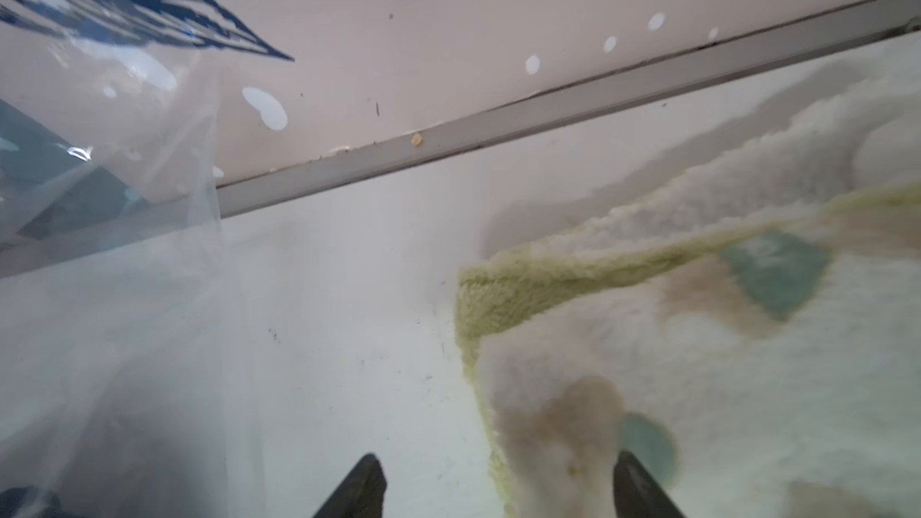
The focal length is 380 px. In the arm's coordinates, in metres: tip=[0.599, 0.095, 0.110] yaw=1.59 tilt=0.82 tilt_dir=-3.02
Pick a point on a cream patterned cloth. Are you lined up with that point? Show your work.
Cream patterned cloth: at (827, 391)
Going straight down, the gripper lands at: (503, 458)
Error right in the picture ~ 0.098 m
Error up in the picture ~ 0.019 m
Picture right, in the arm's axes = (cos(yaw), sin(yaw)) = (cos(1.59), sin(1.59)) = (-0.019, 1.000)
Picture up, in the arm's axes = (-sin(yaw), cos(yaw)) = (-1.000, -0.019)
Move = error right * picture right + error up * picture up = 0.098 * (-0.019, 1.000) + 0.019 * (-1.000, -0.019) = (-0.021, 0.098) m
New position = tip + move = (0.599, 0.095) + (-0.021, 0.098) = (0.578, 0.193) m
Length of the move = sqrt((-0.021)**2 + 0.098**2) = 0.100 m
Lined up (within 0.02 m)? 0.100 >= 0.02, so no
